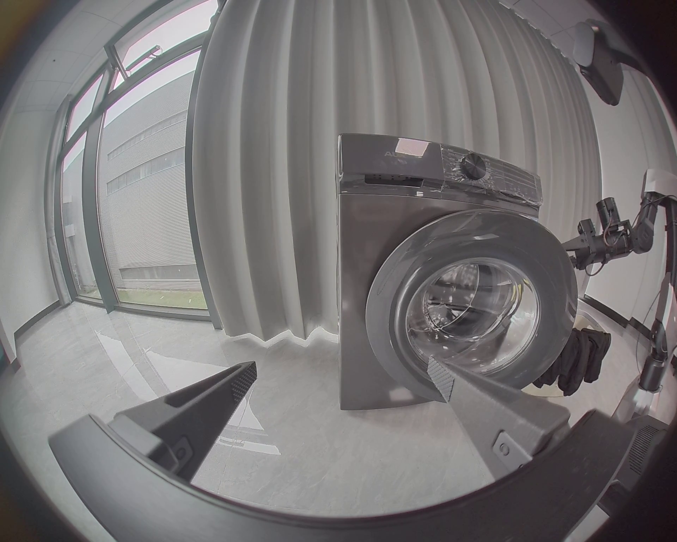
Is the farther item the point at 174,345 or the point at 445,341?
the point at 174,345

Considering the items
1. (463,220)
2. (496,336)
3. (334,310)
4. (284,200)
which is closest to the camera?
(463,220)

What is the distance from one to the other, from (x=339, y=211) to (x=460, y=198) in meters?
0.270

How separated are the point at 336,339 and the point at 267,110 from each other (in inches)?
46.43

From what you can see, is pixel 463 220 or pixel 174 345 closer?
pixel 463 220

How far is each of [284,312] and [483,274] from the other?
904 millimetres

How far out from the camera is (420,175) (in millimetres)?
322

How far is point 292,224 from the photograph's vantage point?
2.492 ft

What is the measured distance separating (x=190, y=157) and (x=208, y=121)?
0.710 feet

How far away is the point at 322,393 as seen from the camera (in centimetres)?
66.6

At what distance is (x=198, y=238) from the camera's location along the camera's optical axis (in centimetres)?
83.1

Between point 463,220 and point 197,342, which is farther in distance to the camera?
point 197,342

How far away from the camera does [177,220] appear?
3.033 ft

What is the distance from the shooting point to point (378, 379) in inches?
20.19

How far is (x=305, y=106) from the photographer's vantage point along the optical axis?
617 mm

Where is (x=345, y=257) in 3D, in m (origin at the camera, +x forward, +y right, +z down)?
(0.390, 0.016, -0.030)

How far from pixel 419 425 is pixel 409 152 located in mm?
831

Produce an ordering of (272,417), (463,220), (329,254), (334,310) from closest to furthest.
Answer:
(463,220), (272,417), (329,254), (334,310)

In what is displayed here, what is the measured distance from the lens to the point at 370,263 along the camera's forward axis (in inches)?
15.51

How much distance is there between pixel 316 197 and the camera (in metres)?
0.781

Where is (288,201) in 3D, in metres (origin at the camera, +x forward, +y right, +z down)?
(0.723, -0.204, -0.290)

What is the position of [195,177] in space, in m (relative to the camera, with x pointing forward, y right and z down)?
(0.652, -0.651, -0.430)

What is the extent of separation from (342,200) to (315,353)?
80.1cm
